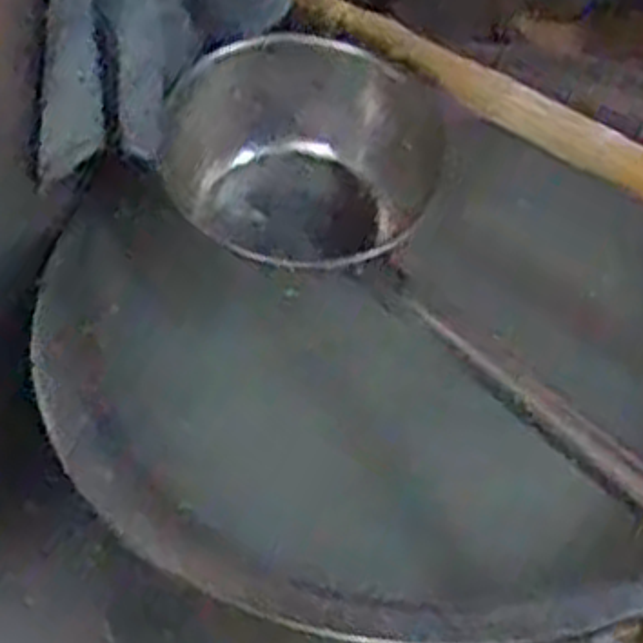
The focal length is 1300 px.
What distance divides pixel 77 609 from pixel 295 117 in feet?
1.173

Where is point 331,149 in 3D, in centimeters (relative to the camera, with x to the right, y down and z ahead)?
(0.7, -11.9, 89.5)

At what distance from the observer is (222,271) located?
2.610 feet

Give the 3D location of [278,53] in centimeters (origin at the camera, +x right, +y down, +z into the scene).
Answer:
(-2.8, -17.8, 85.6)

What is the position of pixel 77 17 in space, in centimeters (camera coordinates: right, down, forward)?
(-14.5, -18.1, 76.5)

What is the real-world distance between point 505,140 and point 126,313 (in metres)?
0.270

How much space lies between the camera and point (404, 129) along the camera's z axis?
0.864 meters

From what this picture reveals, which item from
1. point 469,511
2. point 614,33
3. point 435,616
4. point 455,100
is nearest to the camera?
point 435,616

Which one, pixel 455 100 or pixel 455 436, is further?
pixel 455 100

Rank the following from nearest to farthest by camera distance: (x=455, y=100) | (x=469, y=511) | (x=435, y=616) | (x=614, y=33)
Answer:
(x=435, y=616) → (x=469, y=511) → (x=455, y=100) → (x=614, y=33)

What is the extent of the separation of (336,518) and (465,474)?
0.085 meters

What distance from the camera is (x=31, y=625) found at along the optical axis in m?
0.780

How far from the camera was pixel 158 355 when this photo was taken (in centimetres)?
81.2

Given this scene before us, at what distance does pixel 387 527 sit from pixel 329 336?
0.118m

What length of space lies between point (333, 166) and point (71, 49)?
0.211 m

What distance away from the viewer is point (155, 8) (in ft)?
2.541

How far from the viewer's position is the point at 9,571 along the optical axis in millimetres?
791

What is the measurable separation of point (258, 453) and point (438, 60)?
29.4 cm

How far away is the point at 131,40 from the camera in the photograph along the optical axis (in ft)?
2.540

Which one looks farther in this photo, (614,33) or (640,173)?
(614,33)

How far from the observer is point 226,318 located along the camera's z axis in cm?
80.2

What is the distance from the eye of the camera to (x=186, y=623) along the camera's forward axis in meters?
0.775

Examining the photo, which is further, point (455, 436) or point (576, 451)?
point (455, 436)
